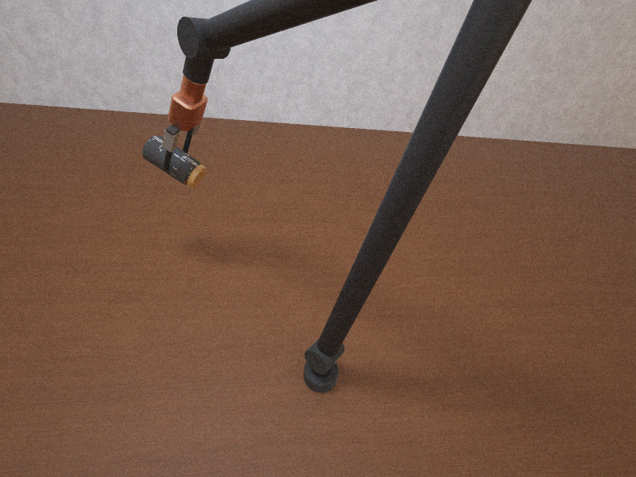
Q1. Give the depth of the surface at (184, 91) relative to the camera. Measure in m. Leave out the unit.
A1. 0.59

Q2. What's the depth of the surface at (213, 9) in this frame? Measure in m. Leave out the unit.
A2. 1.94

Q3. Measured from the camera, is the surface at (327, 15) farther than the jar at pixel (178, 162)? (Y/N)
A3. N

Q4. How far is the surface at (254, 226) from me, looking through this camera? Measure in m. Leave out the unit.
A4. 1.20

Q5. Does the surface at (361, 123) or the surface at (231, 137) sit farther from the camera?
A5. surface at (361, 123)

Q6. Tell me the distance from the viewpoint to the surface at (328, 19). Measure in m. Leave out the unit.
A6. 2.04

